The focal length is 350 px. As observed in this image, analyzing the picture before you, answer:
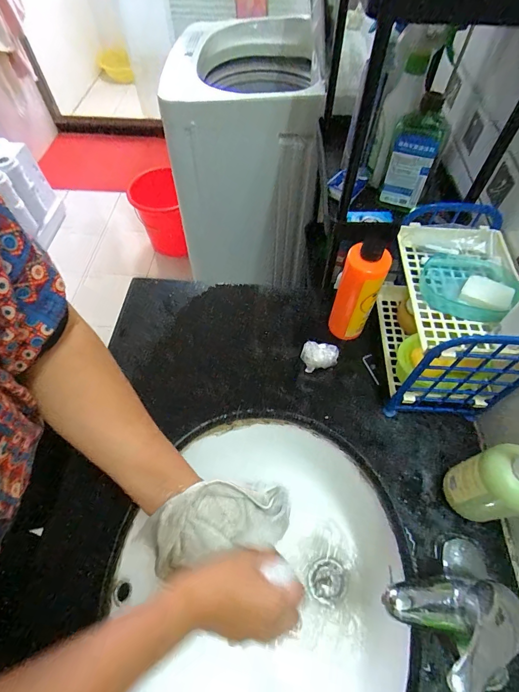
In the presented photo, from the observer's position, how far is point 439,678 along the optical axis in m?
0.38

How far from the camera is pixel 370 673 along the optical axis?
1.613ft

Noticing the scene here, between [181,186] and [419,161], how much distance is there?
765mm

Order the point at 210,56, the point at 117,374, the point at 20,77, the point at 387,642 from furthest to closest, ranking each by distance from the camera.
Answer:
the point at 20,77 > the point at 210,56 > the point at 387,642 > the point at 117,374

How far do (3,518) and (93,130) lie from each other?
108.17 inches

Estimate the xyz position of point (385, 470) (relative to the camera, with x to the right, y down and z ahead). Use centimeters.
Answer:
(17.6, 17.4, 49.1)

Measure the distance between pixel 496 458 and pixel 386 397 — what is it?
0.18 meters

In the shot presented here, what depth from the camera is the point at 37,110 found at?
6.720ft

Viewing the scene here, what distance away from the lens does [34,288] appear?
264 millimetres

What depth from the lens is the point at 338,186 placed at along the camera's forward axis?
24.27 inches

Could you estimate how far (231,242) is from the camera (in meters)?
1.21

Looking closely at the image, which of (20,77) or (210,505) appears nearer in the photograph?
(210,505)

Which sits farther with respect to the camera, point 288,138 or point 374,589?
point 288,138

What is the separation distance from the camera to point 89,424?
0.33 meters

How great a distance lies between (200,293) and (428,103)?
17.76 inches

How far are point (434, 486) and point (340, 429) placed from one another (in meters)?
0.14

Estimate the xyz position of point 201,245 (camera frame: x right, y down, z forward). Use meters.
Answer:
(-0.210, -0.361, 1.265)

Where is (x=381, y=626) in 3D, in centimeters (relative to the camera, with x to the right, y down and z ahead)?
(18.1, 41.5, 51.9)

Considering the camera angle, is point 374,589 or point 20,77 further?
point 20,77

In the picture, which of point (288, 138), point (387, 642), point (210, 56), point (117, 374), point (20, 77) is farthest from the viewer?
point (20, 77)

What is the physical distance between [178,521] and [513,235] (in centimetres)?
55.8

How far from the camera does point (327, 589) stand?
1.770 ft

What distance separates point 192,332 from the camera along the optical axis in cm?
62.4
